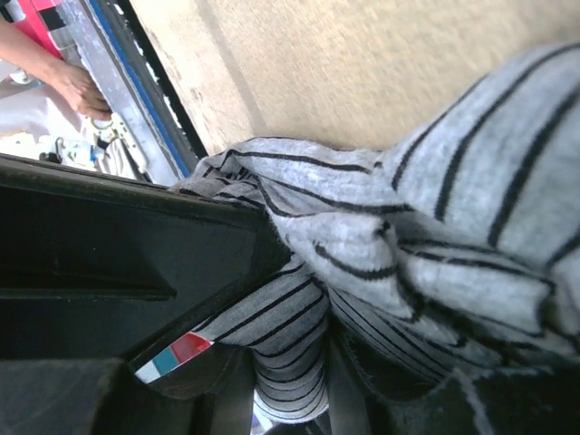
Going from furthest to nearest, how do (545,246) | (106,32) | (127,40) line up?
(106,32)
(127,40)
(545,246)

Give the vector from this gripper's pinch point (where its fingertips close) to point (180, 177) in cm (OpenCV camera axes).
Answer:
(-8.4, -6.9, 15.8)

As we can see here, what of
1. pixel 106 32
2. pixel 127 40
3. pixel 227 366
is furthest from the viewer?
pixel 106 32

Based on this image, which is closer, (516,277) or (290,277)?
(516,277)

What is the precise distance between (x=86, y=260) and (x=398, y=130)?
0.071 m

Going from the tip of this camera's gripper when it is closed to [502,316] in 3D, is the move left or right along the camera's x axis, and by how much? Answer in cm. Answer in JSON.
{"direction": "right", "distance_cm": 2.8}

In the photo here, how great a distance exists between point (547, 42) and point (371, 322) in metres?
0.069

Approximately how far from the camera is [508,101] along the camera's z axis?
0.135 feet

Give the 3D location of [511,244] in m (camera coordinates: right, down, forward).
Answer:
(0.027, 0.003, 0.048)

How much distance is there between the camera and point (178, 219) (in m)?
0.094

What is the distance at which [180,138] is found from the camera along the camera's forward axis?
0.246 meters

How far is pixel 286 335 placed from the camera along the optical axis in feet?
0.346

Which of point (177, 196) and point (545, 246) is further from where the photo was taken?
point (177, 196)

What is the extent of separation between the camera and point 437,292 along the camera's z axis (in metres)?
0.061

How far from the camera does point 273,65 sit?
0.299 feet

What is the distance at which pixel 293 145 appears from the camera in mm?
92

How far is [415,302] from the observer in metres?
0.065

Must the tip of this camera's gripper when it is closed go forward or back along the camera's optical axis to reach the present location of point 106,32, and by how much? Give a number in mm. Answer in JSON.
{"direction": "forward", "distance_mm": 110}

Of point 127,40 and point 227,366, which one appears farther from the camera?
point 127,40

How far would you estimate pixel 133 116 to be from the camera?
382 mm

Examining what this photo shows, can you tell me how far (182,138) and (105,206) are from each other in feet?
0.539

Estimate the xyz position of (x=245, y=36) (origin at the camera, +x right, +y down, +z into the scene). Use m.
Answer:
(-0.011, -0.044, 0.096)

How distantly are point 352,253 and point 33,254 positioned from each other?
6.6 centimetres

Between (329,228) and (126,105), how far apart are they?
1.224 ft

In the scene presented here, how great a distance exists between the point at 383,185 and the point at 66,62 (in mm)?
951

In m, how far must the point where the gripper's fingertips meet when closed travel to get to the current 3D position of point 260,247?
0.055

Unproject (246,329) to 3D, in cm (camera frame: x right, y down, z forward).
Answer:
(-1.1, 2.9, 10.3)
